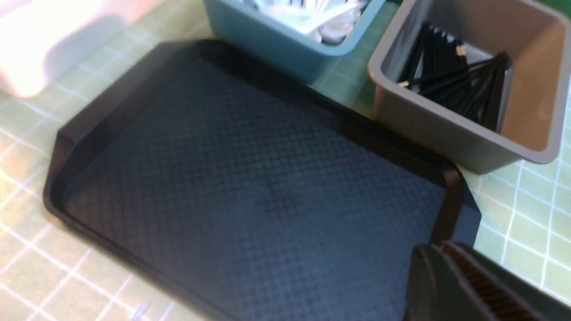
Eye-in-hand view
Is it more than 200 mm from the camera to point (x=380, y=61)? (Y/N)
Y

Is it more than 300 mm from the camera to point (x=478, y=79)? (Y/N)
Y

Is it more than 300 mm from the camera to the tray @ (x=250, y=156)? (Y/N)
Y

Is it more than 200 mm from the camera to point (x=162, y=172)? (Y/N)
Y

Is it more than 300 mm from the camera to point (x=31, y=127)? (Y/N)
Y

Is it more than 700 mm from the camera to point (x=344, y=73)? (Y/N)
N

